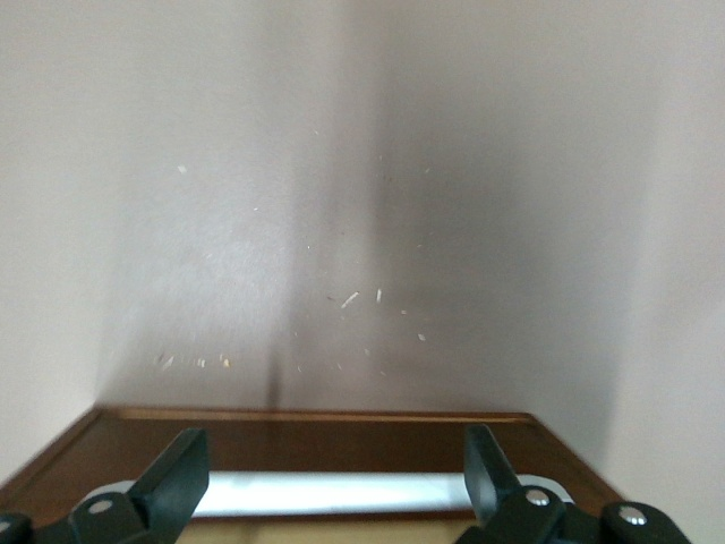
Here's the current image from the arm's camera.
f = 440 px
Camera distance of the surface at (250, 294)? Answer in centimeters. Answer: ~32.6 cm
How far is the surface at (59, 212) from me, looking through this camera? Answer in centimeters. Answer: ~30.1 cm
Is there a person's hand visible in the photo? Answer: No, there is no hand in view.
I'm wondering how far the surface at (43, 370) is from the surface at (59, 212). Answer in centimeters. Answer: ~11.5 cm
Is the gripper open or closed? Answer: It is open.
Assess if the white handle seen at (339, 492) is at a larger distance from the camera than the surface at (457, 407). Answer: no
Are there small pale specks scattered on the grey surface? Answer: Yes, small pale specks are scattered across the grey surface.
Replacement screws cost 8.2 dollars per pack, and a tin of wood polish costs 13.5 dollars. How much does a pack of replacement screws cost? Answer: A pack of replacement screws costs 8.2 dollars.
